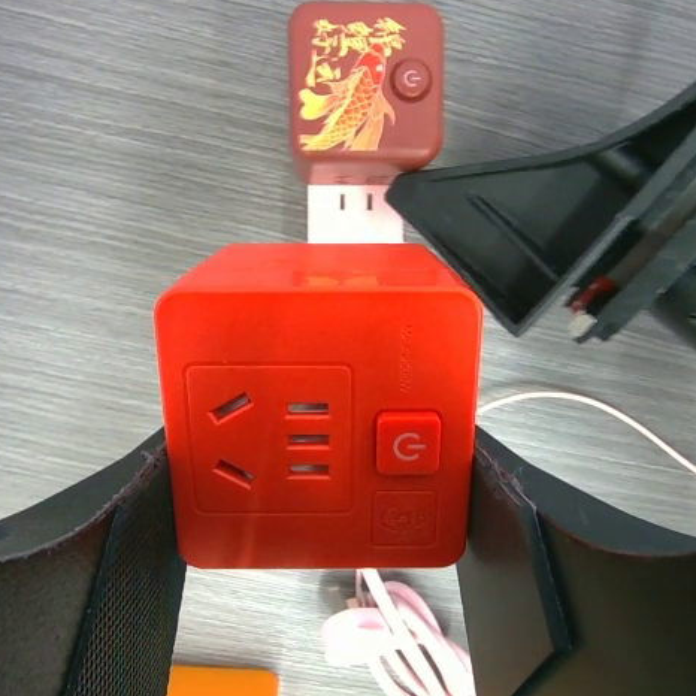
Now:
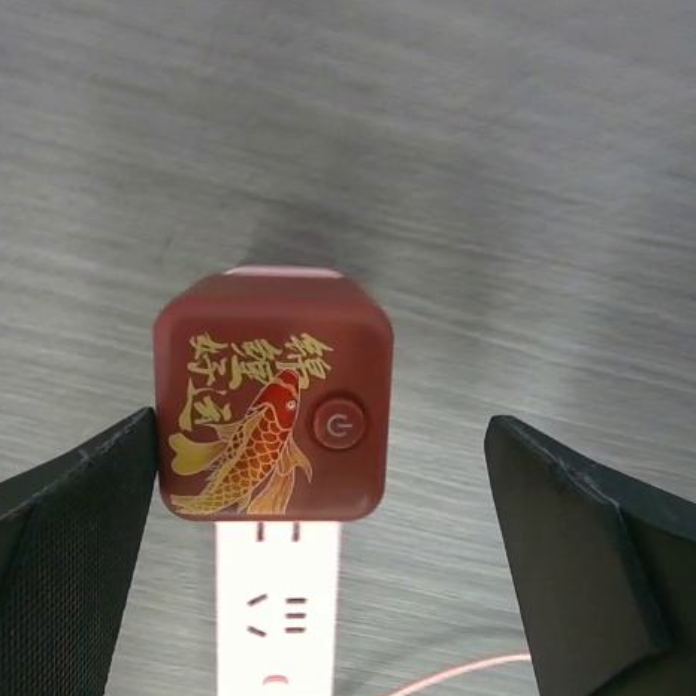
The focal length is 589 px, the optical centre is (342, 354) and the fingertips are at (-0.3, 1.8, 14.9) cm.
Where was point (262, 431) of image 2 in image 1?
[361, 86]
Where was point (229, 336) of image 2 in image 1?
[339, 20]
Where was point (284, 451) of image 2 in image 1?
[376, 101]
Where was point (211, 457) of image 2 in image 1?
[327, 106]
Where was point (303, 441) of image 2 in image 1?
[388, 93]
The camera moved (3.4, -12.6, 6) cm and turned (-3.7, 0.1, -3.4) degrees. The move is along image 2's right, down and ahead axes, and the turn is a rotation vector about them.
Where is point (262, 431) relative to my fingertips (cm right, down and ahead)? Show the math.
Same point in image 1: (361, 86)
Lens distortion: small
Without the rotation = (361, 86) rotated by (3.7, -0.1, 3.4) degrees = (378, 40)
Disparity in y = 40 - 431 = -391 px
Pixels from centre = 40 - 354 = -314 px
Depth = (focal length * move down - pixels from centre * move ahead) / disparity = (589 * (-12.6) - (-314) * 6) / (-391) = (-7421.4 - (-1884)) / (-391) = -5537.4 / (-391) = 14.2 cm
Right of the camera = (x - centre x) * depth / focal length = (262 - 342) * 14.2 / 589 = -1.9 cm
Down from the camera = (y - centre y) * depth / focal length = (431 - 354) * 14.2 / 589 = 1.9 cm
Offset = (right, down, depth) - fingertips = (-1.9, 1.9, 14.2) - (-0.3, 1.8, 14.9) = (-1.6, 0.1, -0.7) cm
Would the fingertips close on that exact spot? yes
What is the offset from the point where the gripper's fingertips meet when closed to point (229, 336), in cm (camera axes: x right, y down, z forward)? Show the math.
Same point in image 1: (339, 20)
Lens distortion: small
Without the rotation = (339, 20) rotated by (3.7, -0.1, 3.4) degrees = (360, -32)
Disparity in y = -32 - 336 = -368 px
Pixels from centre = -32 - 354 = -386 px
Depth = (focal length * move down - pixels from centre * move ahead) / disparity = (589 * (-12.6) - (-386) * 6) / (-368) = (-7421.4 - (-2316)) / (-368) = -5105.4 / (-368) = 13.9 cm
Right of the camera = (x - centre x) * depth / focal length = (229 - 342) * 13.9 / 589 = -2.7 cm
Down from the camera = (y - centre y) * depth / focal length = (336 - 354) * 13.9 / 589 = -0.4 cm
Offset = (right, down, depth) - fingertips = (-2.7, -0.4, 13.9) - (-0.3, 1.8, 14.9) = (-2.4, -2.2, -1.0) cm
Would the fingertips close on that exact spot? no
